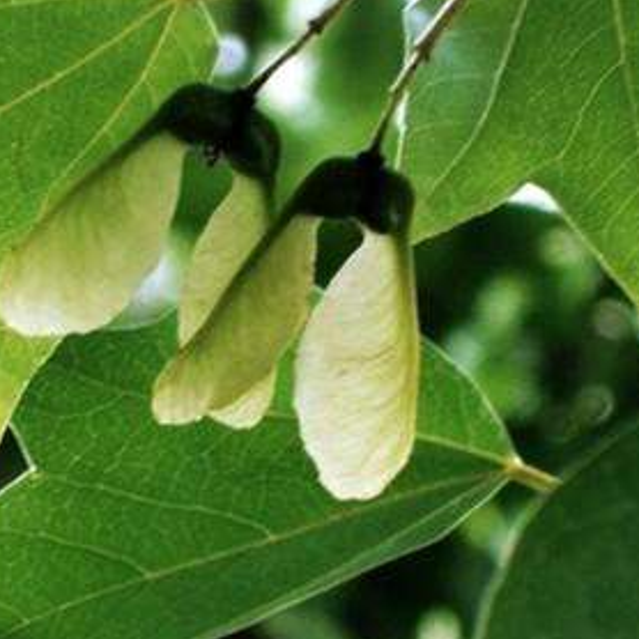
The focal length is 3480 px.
The image puts the pale yellow wing at pixel 362,371 at a depth of 26.5 centimeters.
The green leaf at pixel 148,539 lies at roughly 28.0 centimeters from the camera.
Looking through the camera, the spot at pixel 111,442 is about 28.6 centimeters away.
